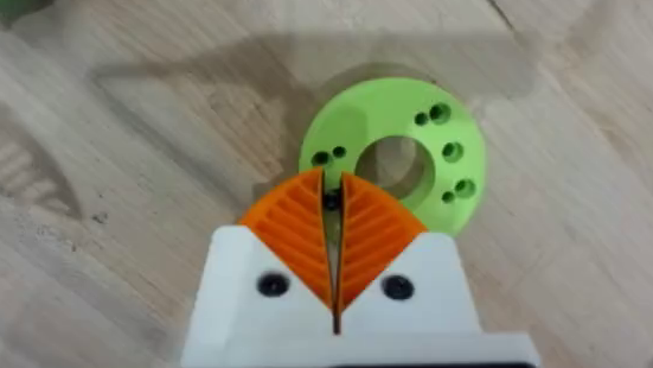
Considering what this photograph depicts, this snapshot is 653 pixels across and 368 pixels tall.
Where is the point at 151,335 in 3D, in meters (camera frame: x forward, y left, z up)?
(0.233, 0.094, -0.081)

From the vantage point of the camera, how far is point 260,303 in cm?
13.1

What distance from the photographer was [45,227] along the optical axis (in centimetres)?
21.3

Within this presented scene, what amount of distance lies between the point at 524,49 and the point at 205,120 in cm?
15.8

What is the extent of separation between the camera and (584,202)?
235mm

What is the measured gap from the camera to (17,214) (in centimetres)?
21.1

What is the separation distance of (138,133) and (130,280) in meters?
0.077

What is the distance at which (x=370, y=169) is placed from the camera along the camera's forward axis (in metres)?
0.218

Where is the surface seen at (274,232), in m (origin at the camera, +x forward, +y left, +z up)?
(0.161, 0.019, -0.018)

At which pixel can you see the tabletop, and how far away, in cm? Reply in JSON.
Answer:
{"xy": [602, 240], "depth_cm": 24.2}

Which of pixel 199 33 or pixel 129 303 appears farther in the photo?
pixel 129 303

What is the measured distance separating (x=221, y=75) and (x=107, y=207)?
0.284 ft

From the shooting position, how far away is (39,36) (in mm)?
191

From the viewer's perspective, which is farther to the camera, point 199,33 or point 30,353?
point 30,353

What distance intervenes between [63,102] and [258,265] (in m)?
0.131

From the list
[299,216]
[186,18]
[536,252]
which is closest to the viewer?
[299,216]

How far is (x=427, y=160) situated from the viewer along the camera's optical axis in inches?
8.08

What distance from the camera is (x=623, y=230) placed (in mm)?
241
